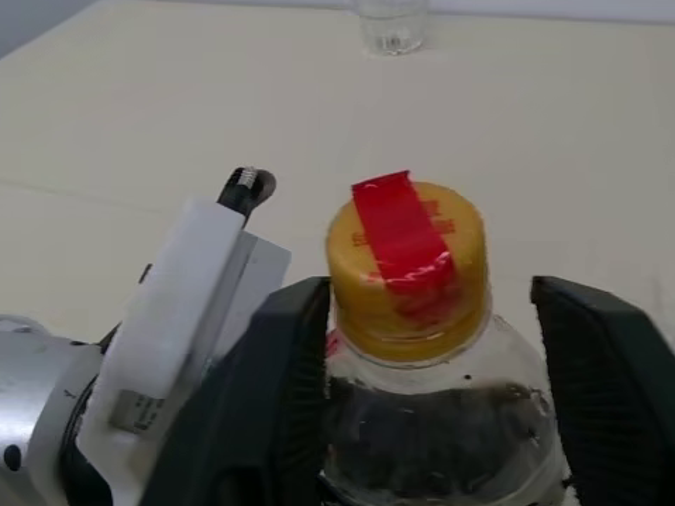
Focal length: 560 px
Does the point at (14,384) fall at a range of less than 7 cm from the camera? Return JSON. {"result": false}
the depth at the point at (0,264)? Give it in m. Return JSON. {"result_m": 0.44}
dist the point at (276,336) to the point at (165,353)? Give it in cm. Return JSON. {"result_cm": 6}
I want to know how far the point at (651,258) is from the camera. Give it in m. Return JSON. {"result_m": 0.36}
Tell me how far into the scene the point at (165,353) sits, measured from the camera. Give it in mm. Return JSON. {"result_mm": 128}
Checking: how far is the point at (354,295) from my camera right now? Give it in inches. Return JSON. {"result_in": 3}
